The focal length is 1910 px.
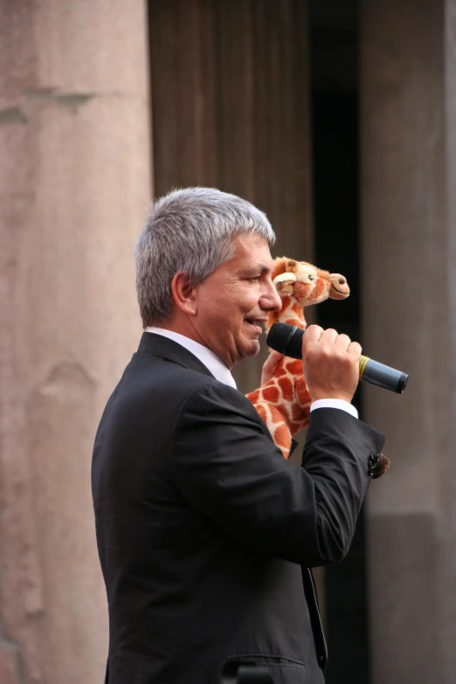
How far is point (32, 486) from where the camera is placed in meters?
7.30

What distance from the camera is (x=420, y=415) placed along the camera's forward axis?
850 cm

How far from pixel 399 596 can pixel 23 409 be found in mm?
2122

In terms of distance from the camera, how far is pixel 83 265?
7.35 m

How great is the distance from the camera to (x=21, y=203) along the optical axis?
7320mm

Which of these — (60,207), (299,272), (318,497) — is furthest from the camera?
(60,207)

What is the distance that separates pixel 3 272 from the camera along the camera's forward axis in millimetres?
7328

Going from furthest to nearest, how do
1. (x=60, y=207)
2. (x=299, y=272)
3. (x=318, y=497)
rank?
(x=60, y=207), (x=299, y=272), (x=318, y=497)

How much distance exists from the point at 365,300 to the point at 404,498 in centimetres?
94

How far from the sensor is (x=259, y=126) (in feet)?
28.4

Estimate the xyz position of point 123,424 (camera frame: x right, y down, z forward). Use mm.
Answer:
(-191, 152, 3488)

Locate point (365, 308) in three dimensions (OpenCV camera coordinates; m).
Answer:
(0.63, -0.15, 8.80)

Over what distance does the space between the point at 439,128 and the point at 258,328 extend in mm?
4963

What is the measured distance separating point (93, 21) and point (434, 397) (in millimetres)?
2346

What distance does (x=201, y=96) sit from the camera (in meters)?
8.34

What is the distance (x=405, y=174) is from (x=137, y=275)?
4.90 m

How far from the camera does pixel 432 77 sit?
8516 millimetres

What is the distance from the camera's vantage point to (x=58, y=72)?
7324 millimetres

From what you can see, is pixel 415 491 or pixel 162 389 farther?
pixel 415 491

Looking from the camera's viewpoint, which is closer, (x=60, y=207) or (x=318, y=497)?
(x=318, y=497)

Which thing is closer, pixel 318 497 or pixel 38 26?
pixel 318 497

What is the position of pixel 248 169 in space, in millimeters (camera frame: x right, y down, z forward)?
(92, -774, 8594)

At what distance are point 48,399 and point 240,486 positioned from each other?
4176 millimetres
